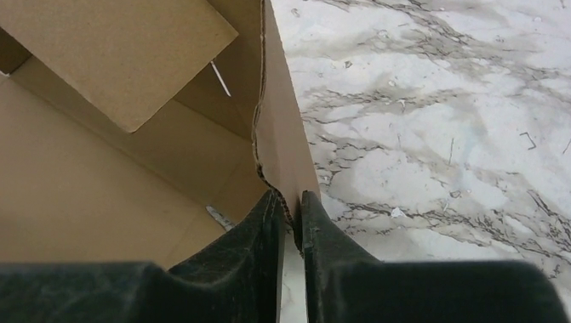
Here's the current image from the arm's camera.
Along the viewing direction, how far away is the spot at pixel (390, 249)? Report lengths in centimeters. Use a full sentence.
From where the picture was taken, the spot at pixel (390, 249) is about 24.6cm away.
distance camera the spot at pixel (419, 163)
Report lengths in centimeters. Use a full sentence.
The picture puts the spot at pixel (419, 163) at a depth of 26.7cm.
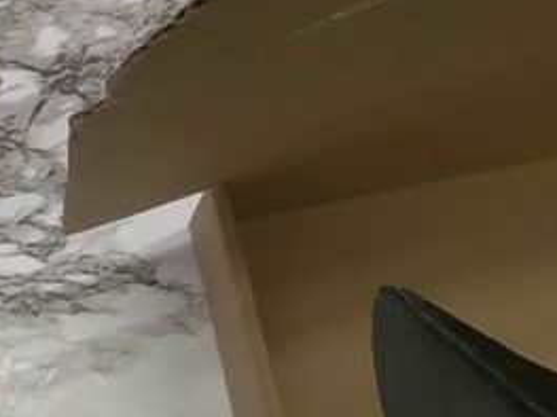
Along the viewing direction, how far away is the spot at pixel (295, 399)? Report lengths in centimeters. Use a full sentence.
From where the picture was taken, the spot at pixel (295, 399) is about 35.3cm away.
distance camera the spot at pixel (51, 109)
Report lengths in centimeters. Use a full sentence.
The picture puts the spot at pixel (51, 109) at a depth of 36.3cm.
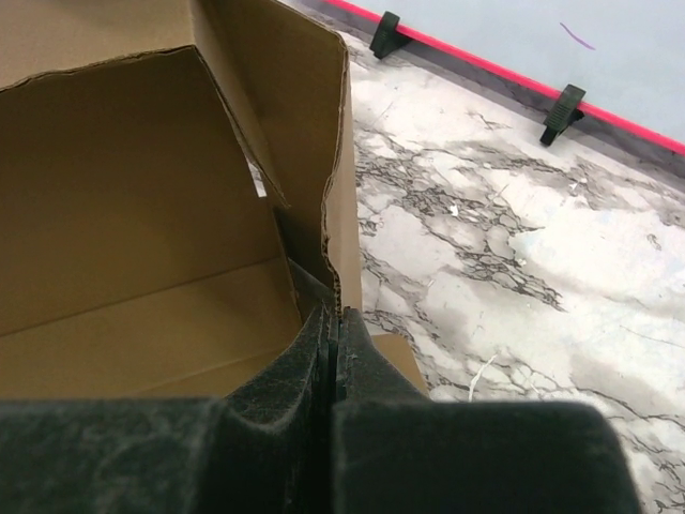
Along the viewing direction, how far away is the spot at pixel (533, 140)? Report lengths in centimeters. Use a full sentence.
From where the picture was taken, the spot at pixel (533, 140) is about 33.5cm away.
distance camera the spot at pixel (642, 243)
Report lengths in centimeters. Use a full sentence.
The picture puts the spot at pixel (642, 243) at a depth of 28.7cm.
